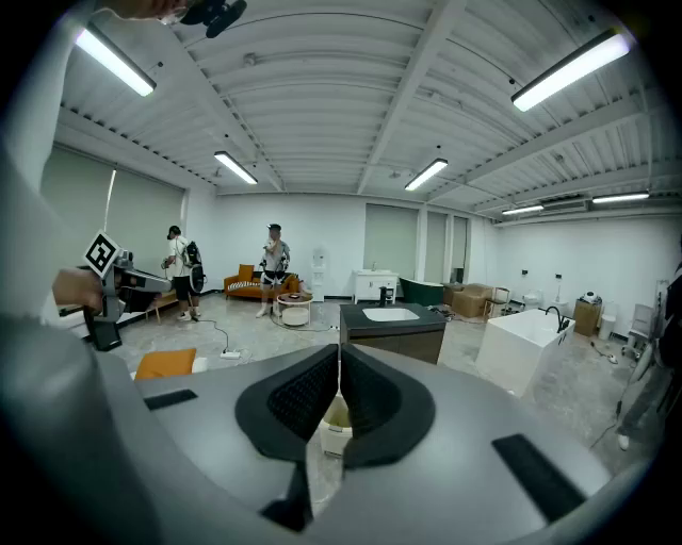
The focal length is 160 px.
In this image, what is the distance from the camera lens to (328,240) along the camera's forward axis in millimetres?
3887

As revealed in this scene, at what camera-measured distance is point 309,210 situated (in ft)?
12.586

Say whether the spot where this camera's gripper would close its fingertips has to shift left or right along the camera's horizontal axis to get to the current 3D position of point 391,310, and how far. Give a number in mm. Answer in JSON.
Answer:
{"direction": "right", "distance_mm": 451}

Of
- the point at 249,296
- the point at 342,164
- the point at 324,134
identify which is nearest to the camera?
the point at 324,134

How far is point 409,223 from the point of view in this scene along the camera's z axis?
409.4 centimetres

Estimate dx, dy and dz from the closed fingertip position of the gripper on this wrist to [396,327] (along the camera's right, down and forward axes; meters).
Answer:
(0.379, 0.335, 0.909)

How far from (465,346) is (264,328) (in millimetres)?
2953

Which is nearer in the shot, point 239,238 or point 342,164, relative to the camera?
point 342,164

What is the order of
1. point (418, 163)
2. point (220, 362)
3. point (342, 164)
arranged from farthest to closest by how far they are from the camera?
point (342, 164) > point (418, 163) > point (220, 362)

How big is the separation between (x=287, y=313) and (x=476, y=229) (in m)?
5.560

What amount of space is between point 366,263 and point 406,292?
1.226 m

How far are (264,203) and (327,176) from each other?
179.1 cm

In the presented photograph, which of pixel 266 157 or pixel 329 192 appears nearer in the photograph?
pixel 266 157

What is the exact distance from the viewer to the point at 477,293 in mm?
2887

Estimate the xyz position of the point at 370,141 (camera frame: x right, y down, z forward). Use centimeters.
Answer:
(42.0, -187.4, 196.4)

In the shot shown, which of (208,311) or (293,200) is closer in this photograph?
(208,311)

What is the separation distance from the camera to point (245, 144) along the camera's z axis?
1.777m

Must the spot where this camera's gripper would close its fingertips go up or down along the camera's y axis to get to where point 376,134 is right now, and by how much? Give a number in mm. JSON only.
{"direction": "up", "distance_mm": 1908}

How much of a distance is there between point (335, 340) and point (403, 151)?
300.8 cm

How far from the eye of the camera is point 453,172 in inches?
95.01

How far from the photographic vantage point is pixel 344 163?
2.679 meters

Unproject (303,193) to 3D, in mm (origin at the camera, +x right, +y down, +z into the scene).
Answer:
(-969, -1939, 3805)

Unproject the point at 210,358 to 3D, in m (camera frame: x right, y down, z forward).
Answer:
(-1.451, 0.985, 1.361)

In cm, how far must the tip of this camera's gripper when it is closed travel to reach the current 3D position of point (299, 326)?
259.1

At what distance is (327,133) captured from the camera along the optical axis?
1.854 metres

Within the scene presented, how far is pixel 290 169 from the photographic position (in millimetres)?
2939

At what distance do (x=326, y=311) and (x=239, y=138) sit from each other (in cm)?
322.9
